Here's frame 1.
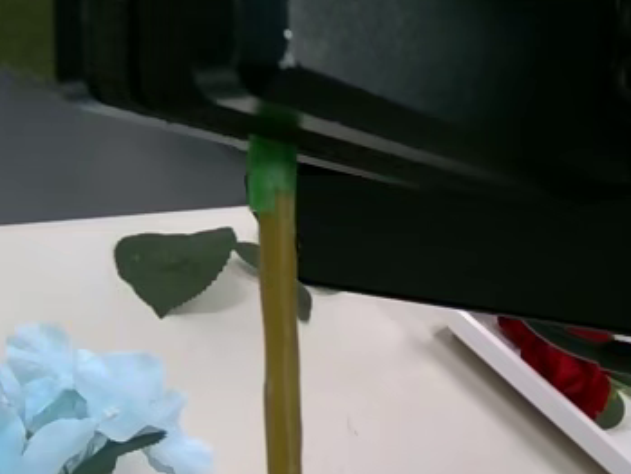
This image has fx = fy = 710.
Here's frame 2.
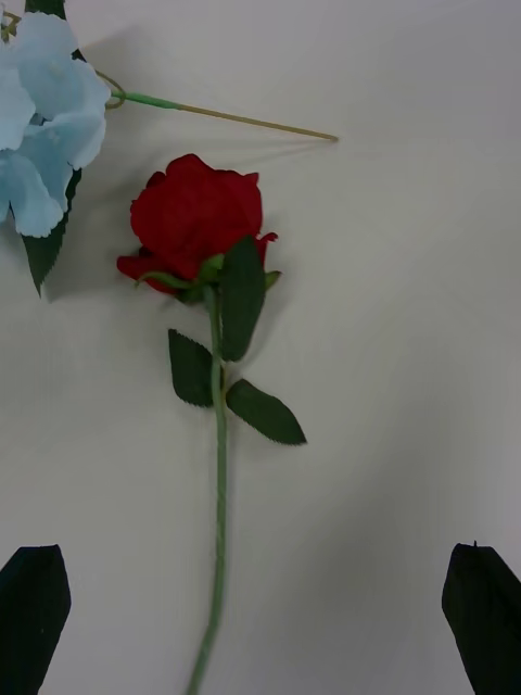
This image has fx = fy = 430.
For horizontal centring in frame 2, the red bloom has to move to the right.
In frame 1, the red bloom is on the right.
